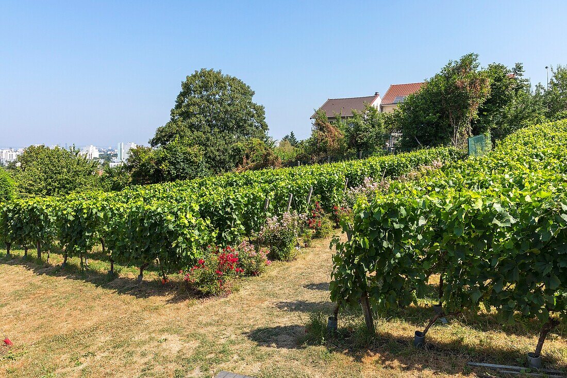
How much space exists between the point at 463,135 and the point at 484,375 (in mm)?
26497

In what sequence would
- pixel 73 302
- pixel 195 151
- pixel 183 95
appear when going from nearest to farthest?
pixel 73 302
pixel 195 151
pixel 183 95

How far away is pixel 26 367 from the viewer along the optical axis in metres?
4.96

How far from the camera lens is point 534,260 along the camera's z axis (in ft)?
11.5

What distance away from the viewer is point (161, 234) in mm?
7516

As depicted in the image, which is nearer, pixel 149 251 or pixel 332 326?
pixel 332 326

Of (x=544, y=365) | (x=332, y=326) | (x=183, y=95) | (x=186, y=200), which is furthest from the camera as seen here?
(x=183, y=95)

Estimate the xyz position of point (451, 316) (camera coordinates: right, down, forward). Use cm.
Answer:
(238, 181, 500)

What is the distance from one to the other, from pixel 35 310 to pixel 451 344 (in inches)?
302

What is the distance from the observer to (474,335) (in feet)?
14.7

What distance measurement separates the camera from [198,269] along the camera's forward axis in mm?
7035

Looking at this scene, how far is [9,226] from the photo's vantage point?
11812mm

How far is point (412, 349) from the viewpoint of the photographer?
4254mm

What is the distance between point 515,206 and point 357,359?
247 centimetres

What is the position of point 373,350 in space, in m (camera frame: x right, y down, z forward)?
(1.13, 2.01, 4.41)

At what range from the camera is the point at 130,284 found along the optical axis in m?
8.12

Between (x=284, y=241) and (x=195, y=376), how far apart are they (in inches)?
206

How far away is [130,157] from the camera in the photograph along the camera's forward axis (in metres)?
24.2

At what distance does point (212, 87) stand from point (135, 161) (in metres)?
20.9

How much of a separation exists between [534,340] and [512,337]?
0.22m

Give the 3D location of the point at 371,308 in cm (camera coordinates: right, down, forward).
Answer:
(119, 160, 474)

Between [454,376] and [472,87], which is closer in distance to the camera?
[454,376]
